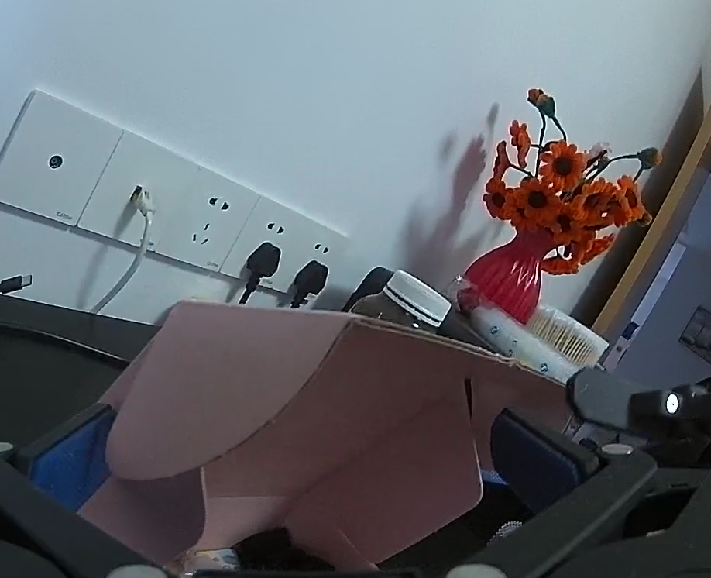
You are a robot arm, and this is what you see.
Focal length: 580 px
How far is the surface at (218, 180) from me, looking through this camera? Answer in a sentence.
The surface at (218, 180) has a depth from the camera of 20.2 in.

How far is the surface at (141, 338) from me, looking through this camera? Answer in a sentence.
The surface at (141, 338) has a depth from the camera of 19.1 in.

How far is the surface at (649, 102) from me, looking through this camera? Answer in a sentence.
The surface at (649, 102) has a depth from the camera of 50.3 in.

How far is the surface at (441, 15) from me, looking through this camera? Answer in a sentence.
The surface at (441, 15) has a depth from the camera of 24.2 in.

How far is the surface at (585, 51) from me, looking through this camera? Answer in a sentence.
The surface at (585, 51) has a depth from the camera of 35.6 in.

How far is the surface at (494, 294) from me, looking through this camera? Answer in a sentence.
The surface at (494, 294) has a depth from the camera of 30.5 in.

